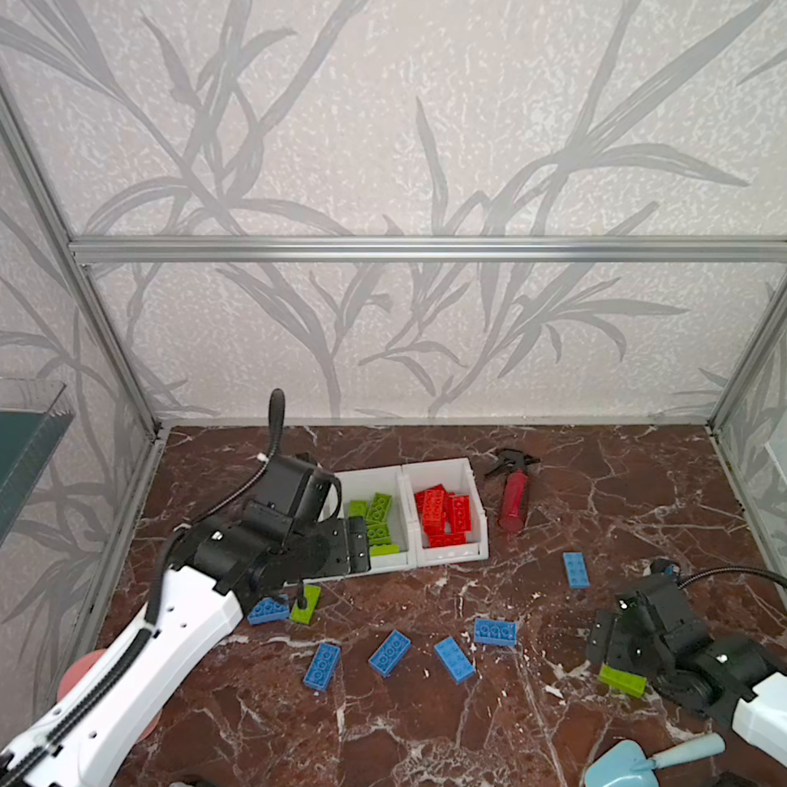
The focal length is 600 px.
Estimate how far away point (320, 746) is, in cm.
83.3
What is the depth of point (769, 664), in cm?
55.8
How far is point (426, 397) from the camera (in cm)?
122.7
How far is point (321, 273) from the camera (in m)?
1.015
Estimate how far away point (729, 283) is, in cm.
103.7
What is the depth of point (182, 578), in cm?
49.4
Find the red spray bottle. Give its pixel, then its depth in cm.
(513, 515), 104.4 cm
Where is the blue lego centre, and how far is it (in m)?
(388, 655), 0.896 m
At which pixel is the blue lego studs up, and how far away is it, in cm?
(457, 664), 89.3 cm
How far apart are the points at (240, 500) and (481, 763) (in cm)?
51.4
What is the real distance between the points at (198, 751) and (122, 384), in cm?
68.5
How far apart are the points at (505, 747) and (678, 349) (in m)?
0.794
